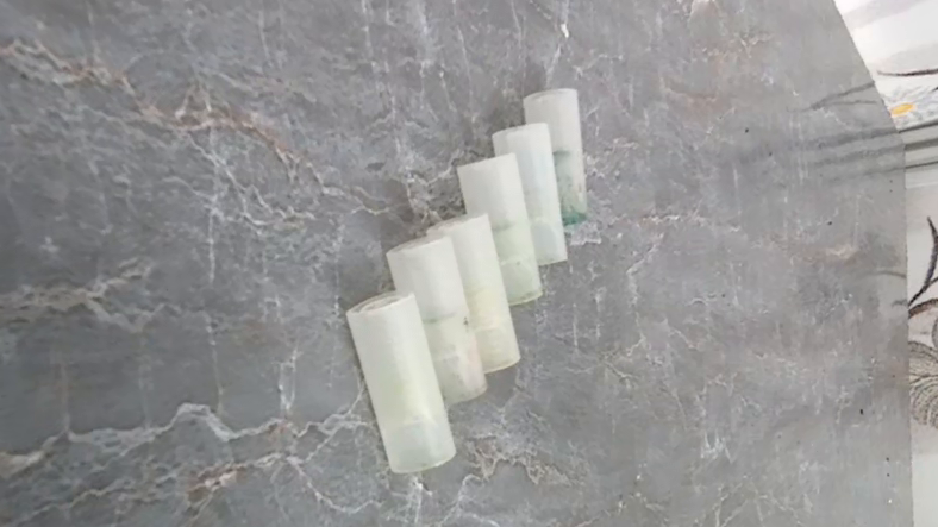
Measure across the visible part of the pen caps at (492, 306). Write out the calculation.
Physical span ~ 3.8 cm
Endpoints: (455, 217), (516, 363)
Span in pixels = sqrt((516 - 455)**2 + (363 - 217)**2) = 158 px
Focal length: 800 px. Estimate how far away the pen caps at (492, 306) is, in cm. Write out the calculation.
Depth = focal length * physical span / span in pixels = 800 * 3.8 / 158 = 19.2 cm
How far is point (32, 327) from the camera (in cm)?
12.3
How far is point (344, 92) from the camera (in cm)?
17.8
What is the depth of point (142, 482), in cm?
13.5
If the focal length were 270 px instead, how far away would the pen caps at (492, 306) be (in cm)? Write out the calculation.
Depth = focal length * physical span / span in pixels = 270 * 3.8 / 158 = 6.5 cm
